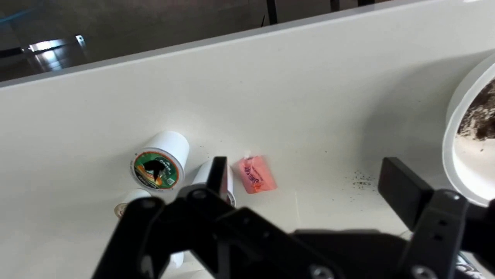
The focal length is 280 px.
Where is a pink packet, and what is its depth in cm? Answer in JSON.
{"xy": [256, 174], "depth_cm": 29.2}
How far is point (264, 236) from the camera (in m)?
0.085
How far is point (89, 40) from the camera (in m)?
1.112
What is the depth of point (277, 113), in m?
0.265
